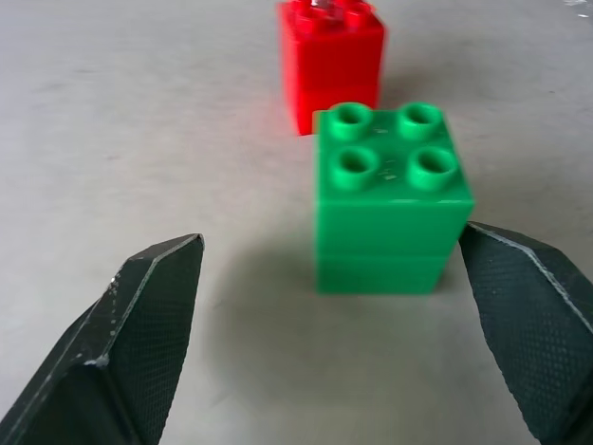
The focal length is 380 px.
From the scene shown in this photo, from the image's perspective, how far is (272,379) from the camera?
0.280ft

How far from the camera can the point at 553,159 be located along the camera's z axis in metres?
0.12

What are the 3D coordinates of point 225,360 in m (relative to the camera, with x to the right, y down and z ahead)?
(-0.017, 0.033, 0.088)

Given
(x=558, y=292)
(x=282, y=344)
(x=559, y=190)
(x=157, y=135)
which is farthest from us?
(x=157, y=135)

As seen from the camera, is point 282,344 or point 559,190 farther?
point 559,190

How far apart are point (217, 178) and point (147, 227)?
0.089 feet

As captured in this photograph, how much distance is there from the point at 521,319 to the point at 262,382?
0.06 m

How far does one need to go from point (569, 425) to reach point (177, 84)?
167 mm

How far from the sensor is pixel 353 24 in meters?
0.12

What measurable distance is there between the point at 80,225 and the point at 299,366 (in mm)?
80

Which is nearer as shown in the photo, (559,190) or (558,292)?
(558,292)

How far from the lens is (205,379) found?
3.37 inches

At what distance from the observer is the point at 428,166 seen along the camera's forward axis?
8.0 cm

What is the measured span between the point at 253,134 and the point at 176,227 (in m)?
0.05

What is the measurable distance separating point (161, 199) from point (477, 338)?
0.10m

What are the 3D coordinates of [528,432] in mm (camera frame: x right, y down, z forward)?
(47, 42, 75)

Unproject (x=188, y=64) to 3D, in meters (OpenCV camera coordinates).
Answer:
(-0.050, -0.072, 0.171)

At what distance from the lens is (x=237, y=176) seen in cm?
12.5

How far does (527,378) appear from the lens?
0.227ft

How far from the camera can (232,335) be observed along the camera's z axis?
92mm

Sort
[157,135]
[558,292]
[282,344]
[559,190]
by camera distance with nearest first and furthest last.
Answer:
[558,292] → [282,344] → [559,190] → [157,135]

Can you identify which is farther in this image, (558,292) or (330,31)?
(330,31)

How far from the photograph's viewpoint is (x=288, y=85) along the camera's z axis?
0.14m
